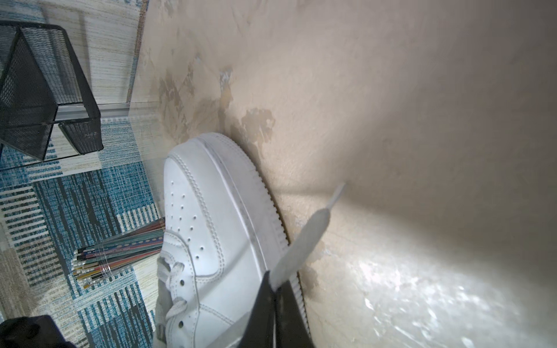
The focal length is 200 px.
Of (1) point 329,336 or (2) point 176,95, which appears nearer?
(1) point 329,336

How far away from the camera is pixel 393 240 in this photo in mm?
91

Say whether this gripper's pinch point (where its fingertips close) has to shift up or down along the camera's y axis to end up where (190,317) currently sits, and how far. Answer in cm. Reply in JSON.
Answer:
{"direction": "down", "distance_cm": 4.3}

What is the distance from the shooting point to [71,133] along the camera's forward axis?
1.033ft

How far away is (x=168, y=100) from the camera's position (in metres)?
0.281

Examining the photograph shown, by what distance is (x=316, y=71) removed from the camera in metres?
0.099

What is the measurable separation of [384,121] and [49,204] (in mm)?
808

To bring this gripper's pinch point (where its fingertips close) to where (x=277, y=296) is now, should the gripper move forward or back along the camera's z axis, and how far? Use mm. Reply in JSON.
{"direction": "back", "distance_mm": 19}

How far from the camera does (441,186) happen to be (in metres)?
0.073

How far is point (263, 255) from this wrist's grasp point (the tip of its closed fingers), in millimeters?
39

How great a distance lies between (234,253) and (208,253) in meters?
0.018

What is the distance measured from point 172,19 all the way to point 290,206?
0.222 m

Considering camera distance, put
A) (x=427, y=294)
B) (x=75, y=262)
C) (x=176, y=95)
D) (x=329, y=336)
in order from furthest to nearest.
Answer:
1. (x=75, y=262)
2. (x=176, y=95)
3. (x=329, y=336)
4. (x=427, y=294)

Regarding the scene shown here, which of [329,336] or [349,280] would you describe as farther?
[329,336]

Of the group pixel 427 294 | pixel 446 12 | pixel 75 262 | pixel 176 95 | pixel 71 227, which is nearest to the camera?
pixel 446 12

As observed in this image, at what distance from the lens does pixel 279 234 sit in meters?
0.141

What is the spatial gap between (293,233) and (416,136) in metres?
0.095

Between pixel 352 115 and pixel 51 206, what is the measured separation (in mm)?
794

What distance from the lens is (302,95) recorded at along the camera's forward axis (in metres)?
0.109

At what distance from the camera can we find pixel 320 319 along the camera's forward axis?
5.65 inches

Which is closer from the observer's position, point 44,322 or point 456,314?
point 456,314

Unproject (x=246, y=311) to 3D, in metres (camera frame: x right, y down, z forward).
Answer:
(-0.019, 0.087, 0.129)

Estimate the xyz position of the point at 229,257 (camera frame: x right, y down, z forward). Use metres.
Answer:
(-0.031, 0.054, 0.131)

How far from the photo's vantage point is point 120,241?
46.6 cm

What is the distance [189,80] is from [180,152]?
0.103 m

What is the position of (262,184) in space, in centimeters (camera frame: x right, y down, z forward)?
(-1.0, 0.9, 14.7)

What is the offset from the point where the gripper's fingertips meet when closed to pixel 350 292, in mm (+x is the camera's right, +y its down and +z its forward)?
(46, 18, 23)
